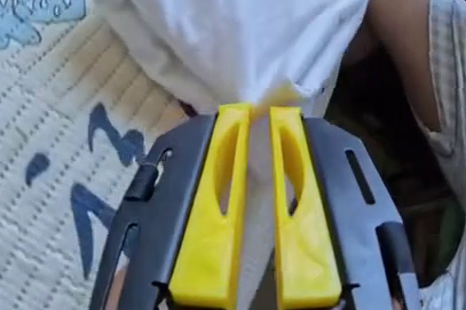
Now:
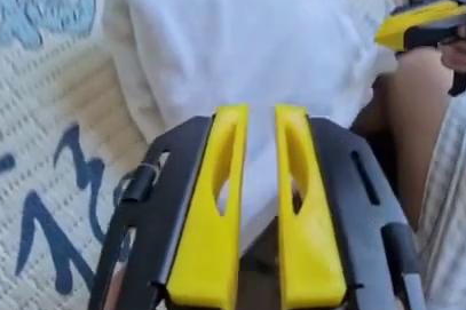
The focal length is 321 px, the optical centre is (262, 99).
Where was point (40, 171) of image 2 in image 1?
[78, 160]
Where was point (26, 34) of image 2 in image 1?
[21, 33]
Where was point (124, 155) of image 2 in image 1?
[159, 119]
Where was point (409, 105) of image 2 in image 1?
[398, 21]
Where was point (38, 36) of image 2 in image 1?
[33, 31]
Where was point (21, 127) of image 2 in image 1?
[43, 122]
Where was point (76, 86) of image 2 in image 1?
[87, 67]
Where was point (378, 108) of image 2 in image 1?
[367, 33]
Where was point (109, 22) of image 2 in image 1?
out of view
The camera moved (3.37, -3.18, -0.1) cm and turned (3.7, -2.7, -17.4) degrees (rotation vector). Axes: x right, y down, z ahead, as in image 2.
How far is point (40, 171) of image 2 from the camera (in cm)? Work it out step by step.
Match in image 1: (78, 160)
Lens distortion: too large to triangulate
Depth ≈ 17.3 cm
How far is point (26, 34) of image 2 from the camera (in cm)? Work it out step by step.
Match in image 1: (21, 33)
Lens distortion: too large to triangulate
Depth ≈ 18.8 cm
